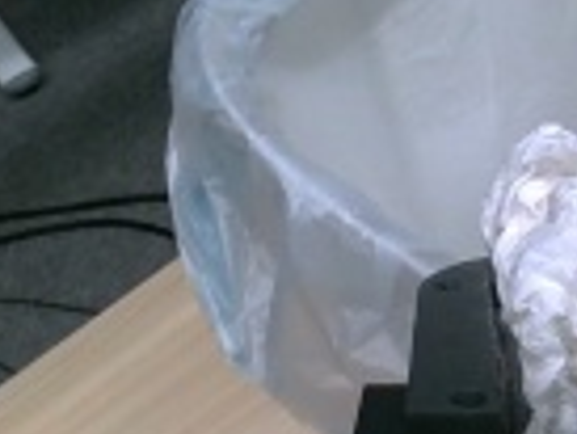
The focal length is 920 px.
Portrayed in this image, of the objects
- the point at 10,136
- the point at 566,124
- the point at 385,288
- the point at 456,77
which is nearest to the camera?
the point at 385,288

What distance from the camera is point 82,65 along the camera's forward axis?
1795 mm

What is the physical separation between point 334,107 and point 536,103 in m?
0.09

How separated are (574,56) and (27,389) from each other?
32.3 centimetres

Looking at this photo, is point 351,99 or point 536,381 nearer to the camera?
point 536,381

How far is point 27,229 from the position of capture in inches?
60.65

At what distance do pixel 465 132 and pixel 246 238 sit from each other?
0.13 m

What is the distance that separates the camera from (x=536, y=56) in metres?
0.32

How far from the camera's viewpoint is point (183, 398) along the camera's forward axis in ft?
1.51

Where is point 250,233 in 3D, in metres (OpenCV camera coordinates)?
(-0.008, 0.004, 0.215)

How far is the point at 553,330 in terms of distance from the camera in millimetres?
94

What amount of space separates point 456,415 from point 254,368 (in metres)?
0.15

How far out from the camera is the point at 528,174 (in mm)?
124

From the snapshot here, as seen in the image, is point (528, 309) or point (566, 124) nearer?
point (528, 309)

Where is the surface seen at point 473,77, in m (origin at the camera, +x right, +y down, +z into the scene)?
(0.064, -0.048, 0.314)

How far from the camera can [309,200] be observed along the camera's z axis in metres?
0.19

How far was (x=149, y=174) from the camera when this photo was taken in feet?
5.10

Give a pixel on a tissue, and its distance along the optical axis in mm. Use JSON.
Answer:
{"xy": [570, 343], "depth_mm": 92}
